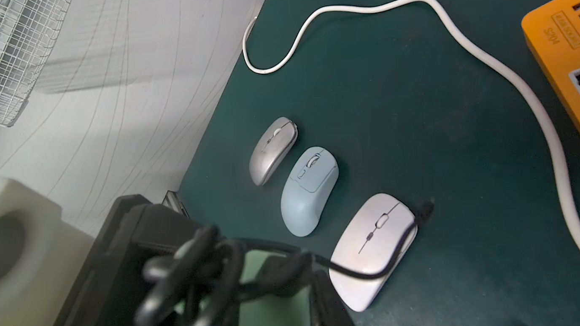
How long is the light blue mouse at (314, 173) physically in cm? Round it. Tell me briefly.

About 11 cm.

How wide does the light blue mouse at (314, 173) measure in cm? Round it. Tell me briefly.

Around 5 cm across.

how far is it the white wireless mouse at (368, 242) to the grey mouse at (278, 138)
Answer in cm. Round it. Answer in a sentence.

That's roughly 20 cm.

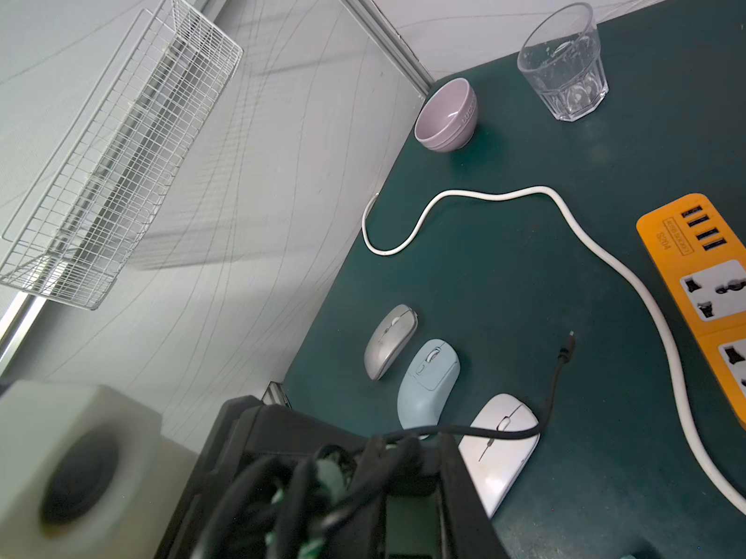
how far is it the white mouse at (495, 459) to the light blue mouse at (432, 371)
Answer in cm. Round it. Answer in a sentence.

That's roughly 11 cm.

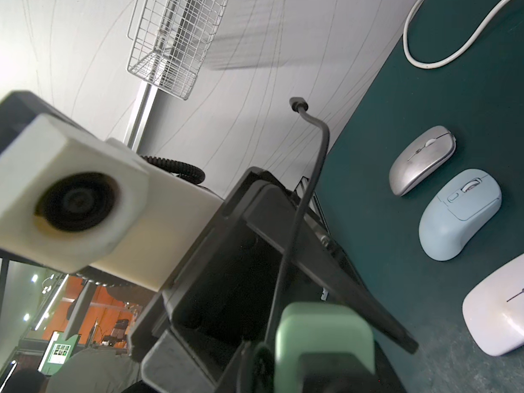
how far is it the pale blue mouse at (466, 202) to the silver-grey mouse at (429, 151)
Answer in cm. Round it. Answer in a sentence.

That's roughly 10 cm.

